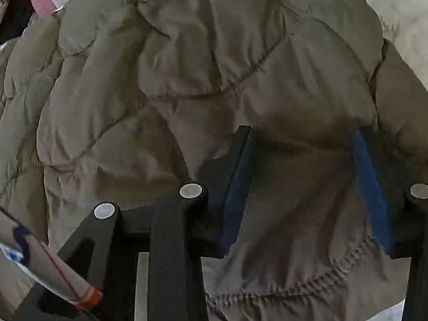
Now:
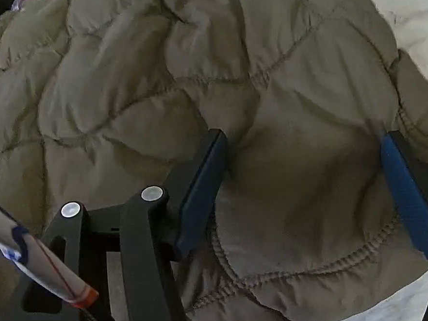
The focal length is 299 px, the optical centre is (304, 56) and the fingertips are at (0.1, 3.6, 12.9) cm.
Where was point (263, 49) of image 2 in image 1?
[233, 60]
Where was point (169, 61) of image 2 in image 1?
[141, 80]
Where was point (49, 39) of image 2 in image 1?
[45, 63]
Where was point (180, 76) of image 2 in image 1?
[152, 95]
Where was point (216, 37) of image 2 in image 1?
[185, 49]
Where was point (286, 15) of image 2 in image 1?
[258, 17]
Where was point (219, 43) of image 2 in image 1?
[188, 56]
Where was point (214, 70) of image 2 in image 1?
[182, 86]
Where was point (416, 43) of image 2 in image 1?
[422, 16]
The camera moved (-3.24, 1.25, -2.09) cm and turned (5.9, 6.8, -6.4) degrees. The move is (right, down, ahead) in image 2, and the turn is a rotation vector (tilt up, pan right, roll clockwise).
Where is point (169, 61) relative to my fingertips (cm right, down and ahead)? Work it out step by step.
In image 1: (141, 80)
Lens distortion: too large to triangulate
Depth ≈ 15.0 cm
Right of the camera ≈ -7.3 cm
Down from the camera ≈ 0.3 cm
Offset = (right, down, depth) − fingertips = (-7.3, 0.3, 15.0) − (0.1, 3.6, 12.9) = (-7.4, -3.3, 2.1) cm
Would closing now pinch that exact spot? no
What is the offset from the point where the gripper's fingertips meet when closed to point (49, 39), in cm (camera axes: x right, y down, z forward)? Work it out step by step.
In image 1: (45, 63)
Lens distortion: too large to triangulate
Depth ≈ 17.9 cm
Right of the camera ≈ -21.0 cm
Down from the camera ≈ -1.4 cm
Offset = (right, down, depth) − fingertips = (-21.0, -1.4, 17.9) − (0.1, 3.6, 12.9) = (-21.1, -5.0, 5.0) cm
Would closing now pinch that exact spot? no
